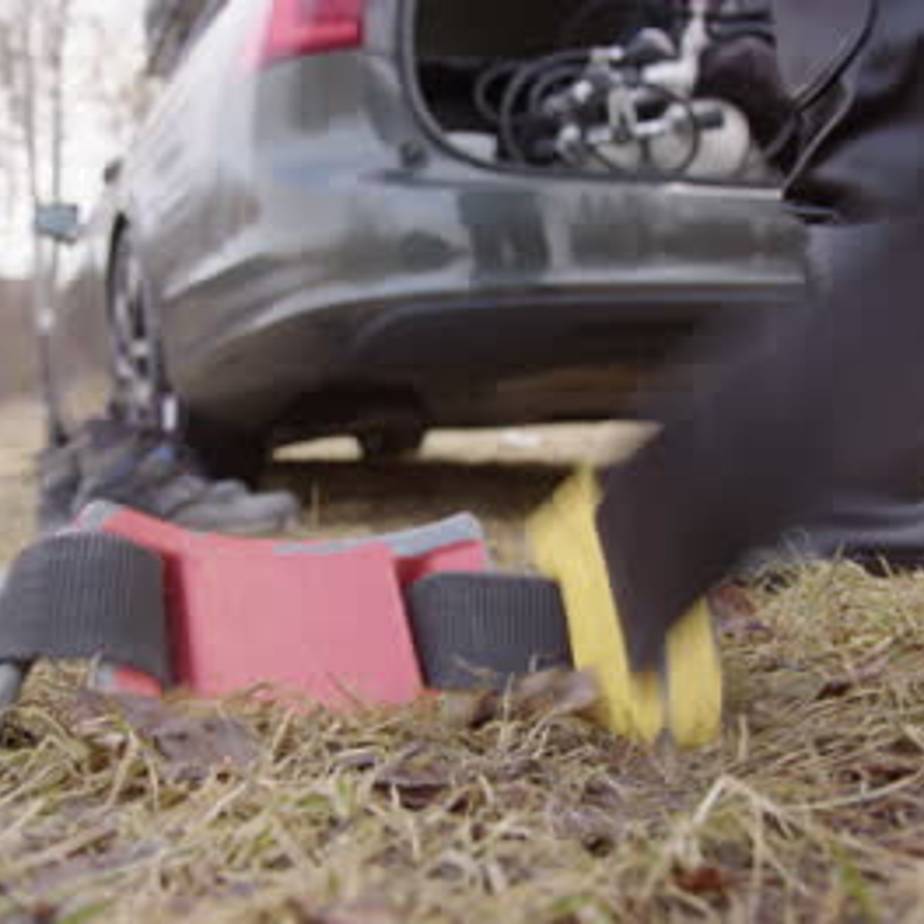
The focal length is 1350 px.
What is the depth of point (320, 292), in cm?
223.2
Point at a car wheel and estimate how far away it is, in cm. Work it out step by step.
Position in the image: (134, 337)
Opposite edges: (120, 232), (148, 421)
Span in the image = √((148 - 120)² + (421 - 232)²) = 191 px
Physical span ≈ 48.1 cm
Distance from the camera = focal length · physical span / span in the image = 1350 · 48.1 / 191 = 340.0 cm
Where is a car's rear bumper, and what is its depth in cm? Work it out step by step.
Position in the image: (439, 264)
Opposite edges: (145, 257), (796, 278)
Span in the image = √((796 - 145)² + (278 - 257)²) = 651 px
Physical span ≈ 107.5 cm
Distance from the camera = focal length · physical span / span in the image = 1350 · 107.5 / 651 = 222.9 cm
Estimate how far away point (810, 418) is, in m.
1.023
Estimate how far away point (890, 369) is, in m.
1.023
